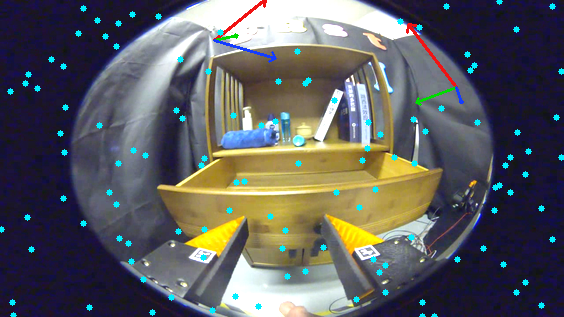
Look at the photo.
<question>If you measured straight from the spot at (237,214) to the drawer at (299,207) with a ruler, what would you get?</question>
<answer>approx. 80mm</answer>
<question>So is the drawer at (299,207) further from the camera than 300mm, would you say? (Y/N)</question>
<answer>N</answer>
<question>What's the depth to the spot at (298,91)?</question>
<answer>approx. 643mm</answer>
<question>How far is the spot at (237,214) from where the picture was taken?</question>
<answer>approx. 168mm</answer>
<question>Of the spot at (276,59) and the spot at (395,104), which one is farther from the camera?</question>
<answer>the spot at (395,104)</answer>
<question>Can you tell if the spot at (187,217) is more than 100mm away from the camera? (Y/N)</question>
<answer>Y</answer>
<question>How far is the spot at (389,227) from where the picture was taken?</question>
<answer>approx. 186mm</answer>
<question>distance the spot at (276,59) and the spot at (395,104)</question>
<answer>approx. 789mm</answer>
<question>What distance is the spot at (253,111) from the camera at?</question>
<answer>approx. 683mm</answer>
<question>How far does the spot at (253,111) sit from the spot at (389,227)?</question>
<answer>approx. 754mm</answer>
